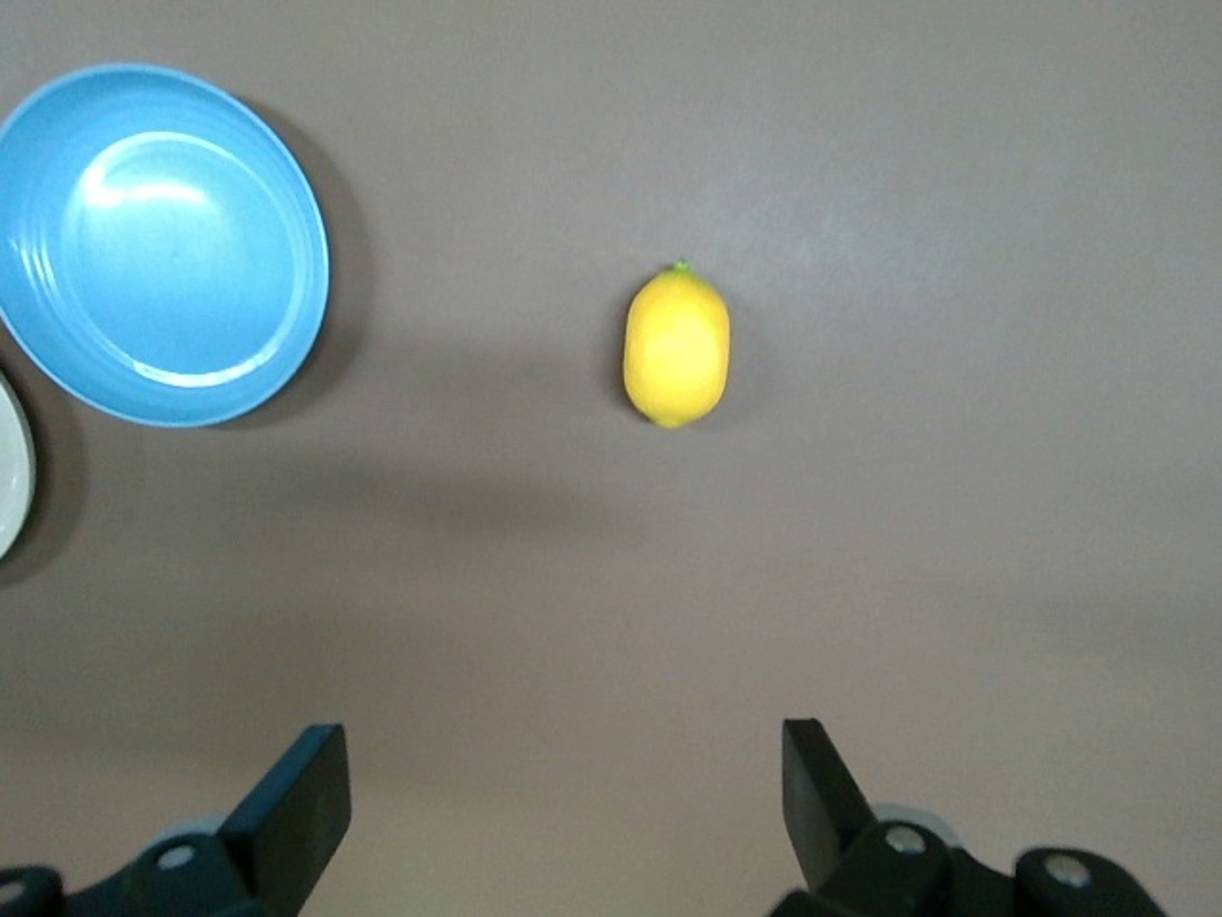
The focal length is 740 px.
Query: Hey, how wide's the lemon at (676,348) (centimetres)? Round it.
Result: 6 centimetres
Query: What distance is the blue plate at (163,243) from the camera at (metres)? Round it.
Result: 0.43 metres
